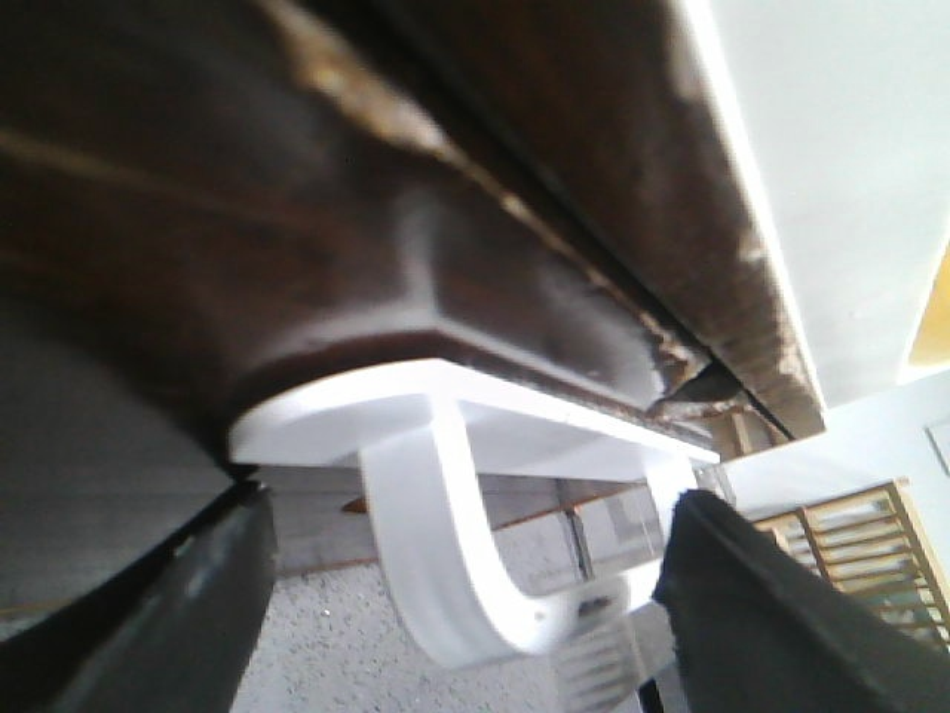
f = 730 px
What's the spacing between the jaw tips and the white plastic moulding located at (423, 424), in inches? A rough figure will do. Roughly 1in.
